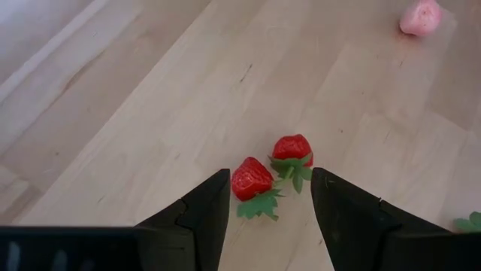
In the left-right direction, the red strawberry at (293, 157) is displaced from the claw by 2.7 centimetres right.
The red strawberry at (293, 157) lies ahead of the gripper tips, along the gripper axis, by 6.8 centimetres.
